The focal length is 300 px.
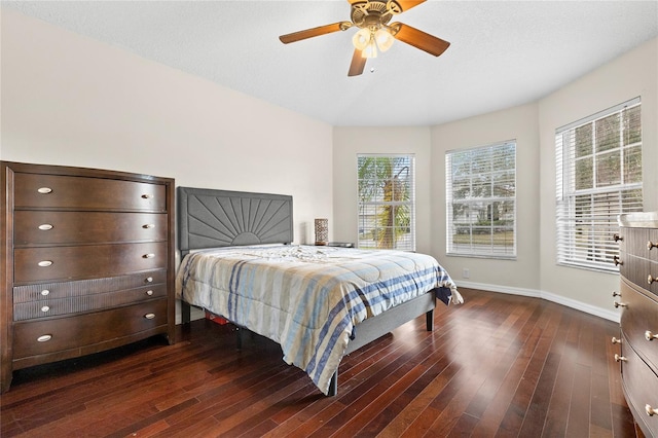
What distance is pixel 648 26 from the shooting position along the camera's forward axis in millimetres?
2504

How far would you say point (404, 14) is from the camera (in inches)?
90.6

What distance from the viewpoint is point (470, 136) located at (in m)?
4.65

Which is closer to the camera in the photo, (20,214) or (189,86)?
(20,214)

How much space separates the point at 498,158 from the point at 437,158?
0.88m

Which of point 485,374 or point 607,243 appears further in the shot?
point 607,243

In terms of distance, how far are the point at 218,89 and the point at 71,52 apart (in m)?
1.33

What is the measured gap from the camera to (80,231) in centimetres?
208

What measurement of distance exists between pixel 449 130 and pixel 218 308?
14.1ft

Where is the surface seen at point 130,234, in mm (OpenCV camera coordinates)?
(-1525, 122, 2309)

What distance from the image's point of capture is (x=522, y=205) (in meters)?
4.25

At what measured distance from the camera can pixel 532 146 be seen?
13.6ft

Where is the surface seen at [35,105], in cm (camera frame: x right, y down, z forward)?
(-231, -89, 237)

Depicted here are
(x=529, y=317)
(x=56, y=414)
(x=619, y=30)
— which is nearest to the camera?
(x=56, y=414)

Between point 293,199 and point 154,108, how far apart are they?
80.5 inches

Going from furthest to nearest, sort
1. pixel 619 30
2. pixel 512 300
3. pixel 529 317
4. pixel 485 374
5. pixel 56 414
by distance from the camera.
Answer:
pixel 512 300 → pixel 529 317 → pixel 619 30 → pixel 485 374 → pixel 56 414

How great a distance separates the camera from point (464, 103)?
4.09 meters

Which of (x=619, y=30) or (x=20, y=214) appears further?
(x=619, y=30)

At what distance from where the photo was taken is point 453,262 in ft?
15.9

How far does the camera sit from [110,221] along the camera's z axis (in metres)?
2.21

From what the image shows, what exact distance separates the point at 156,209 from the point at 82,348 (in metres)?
1.08

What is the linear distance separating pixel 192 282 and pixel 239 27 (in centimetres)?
225

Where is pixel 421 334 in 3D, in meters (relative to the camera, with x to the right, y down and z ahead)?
(0.85, 1.07, 2.79)
